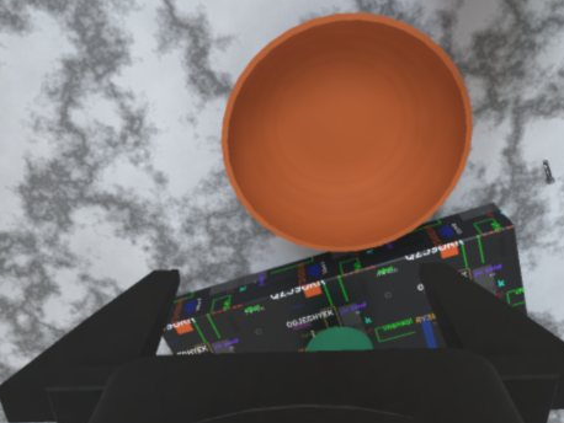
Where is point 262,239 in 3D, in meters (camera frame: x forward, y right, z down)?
(0.301, -0.012, 0.018)

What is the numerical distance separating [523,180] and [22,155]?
0.30 metres

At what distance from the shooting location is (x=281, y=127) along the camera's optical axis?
0.26 metres

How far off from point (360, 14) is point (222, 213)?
14.6 cm

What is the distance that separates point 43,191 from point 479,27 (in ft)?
0.88

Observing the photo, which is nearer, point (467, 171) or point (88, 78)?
point (88, 78)

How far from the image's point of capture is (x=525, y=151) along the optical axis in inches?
10.78

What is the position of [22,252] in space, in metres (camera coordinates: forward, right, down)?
(0.304, -0.165, 0.026)

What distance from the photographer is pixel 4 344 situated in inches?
13.39

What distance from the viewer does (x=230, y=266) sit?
12.23 inches

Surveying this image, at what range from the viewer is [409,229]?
253mm

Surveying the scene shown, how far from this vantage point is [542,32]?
242 millimetres

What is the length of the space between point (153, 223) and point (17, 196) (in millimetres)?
81

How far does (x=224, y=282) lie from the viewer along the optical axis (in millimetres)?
316

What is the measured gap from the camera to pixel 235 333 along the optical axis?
0.30 metres

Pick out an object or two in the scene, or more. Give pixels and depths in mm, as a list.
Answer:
- bolt [548,172]: 276 mm
- bowl [346,132]: 263 mm
- box [351,292]: 284 mm
